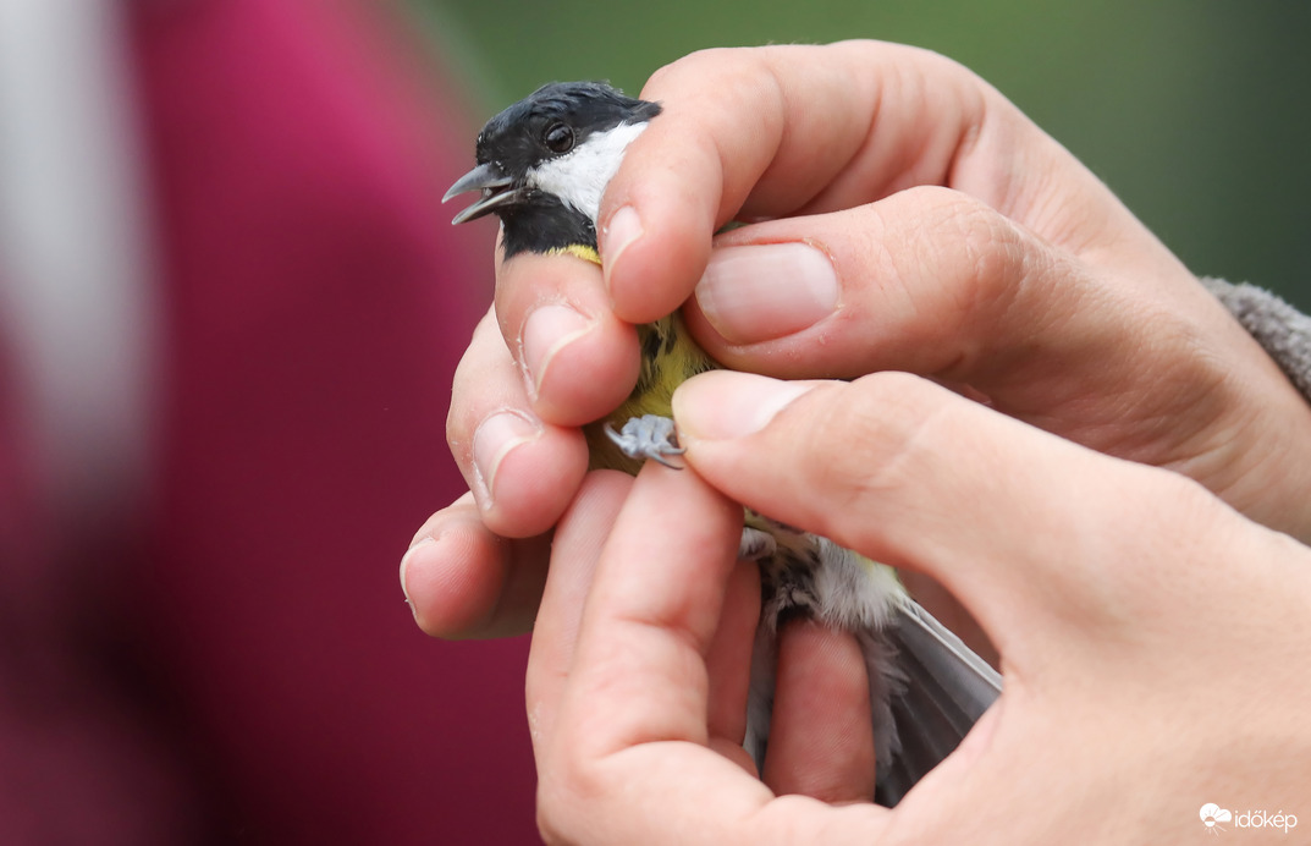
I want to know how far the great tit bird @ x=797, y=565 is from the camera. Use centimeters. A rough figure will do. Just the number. 16
